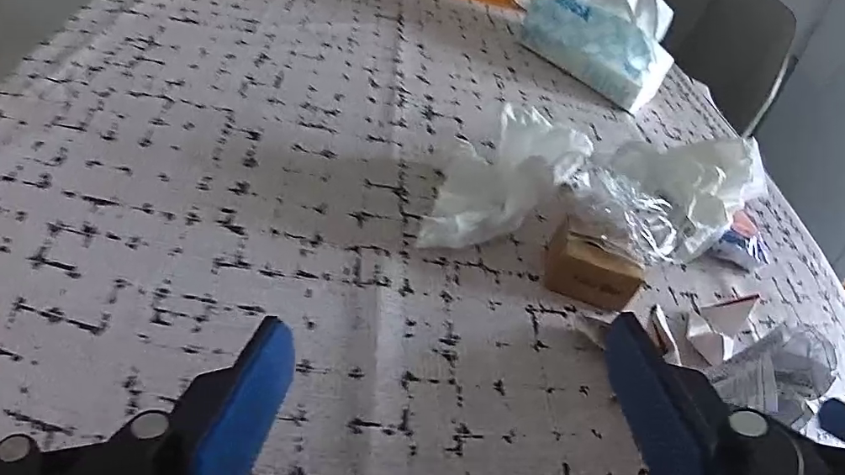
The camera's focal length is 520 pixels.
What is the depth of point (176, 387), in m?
0.156
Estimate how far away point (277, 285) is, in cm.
20.7
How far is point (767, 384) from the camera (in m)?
0.178
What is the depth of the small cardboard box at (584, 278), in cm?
26.4
